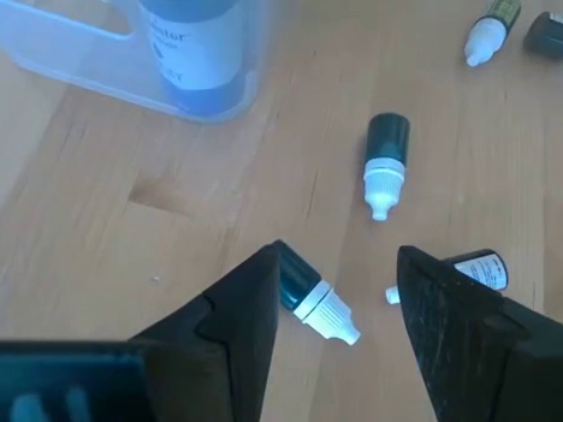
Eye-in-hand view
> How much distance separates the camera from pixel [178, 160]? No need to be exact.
About 176 millimetres.
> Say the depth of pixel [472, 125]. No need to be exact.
Somewhere near 195 millimetres.
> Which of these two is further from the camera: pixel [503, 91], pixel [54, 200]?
Pixel [503, 91] is farther.
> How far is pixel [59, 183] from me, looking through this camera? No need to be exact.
Estimated at 168 millimetres.
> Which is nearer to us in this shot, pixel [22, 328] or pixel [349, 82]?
Pixel [22, 328] sits closer.
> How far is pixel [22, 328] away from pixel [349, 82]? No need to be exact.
Somewhere around 178 millimetres.
